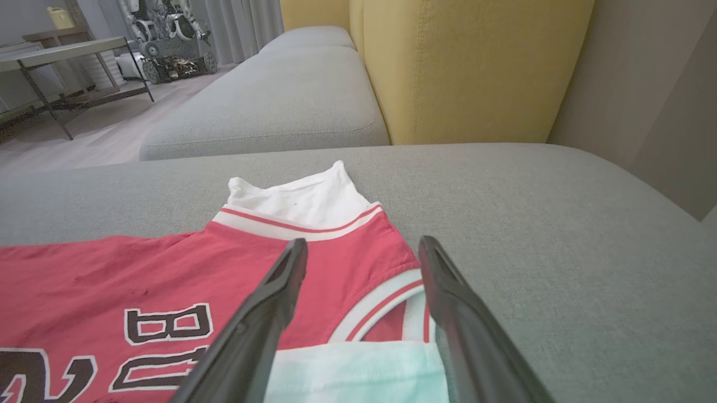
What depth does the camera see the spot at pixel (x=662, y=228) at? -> roughly 9.9 inches
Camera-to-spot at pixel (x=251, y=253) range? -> roughly 8.7 inches
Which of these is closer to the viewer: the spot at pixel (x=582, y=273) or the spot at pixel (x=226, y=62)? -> the spot at pixel (x=582, y=273)
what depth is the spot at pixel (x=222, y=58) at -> roughly 125.8 inches
